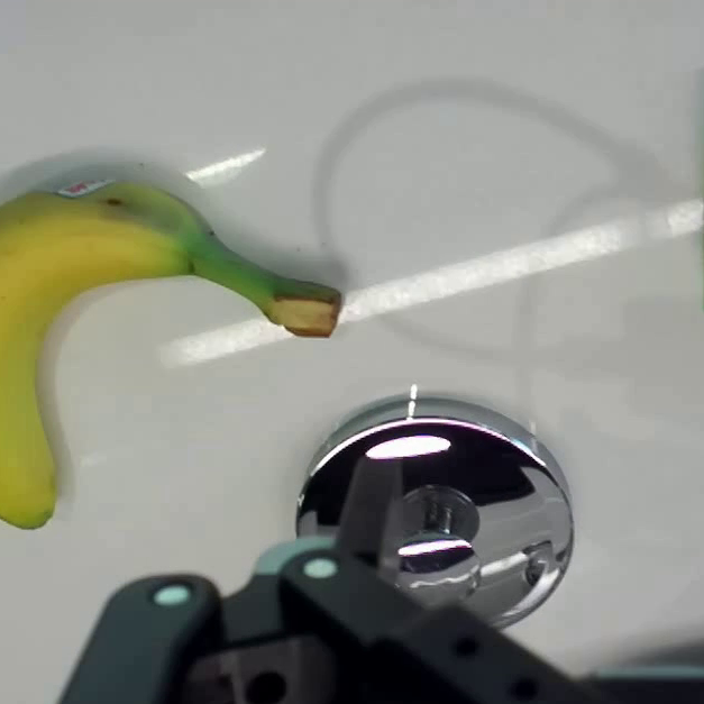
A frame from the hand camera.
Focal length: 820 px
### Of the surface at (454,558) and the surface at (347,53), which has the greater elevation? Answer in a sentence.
The surface at (454,558) is higher.

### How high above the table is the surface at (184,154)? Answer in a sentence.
It's 0 cm up.

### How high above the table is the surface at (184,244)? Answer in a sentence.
It's 2 cm up.

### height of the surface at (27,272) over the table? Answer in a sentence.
It's 3 cm up.

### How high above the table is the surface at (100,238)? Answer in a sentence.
Its height is 3 cm.

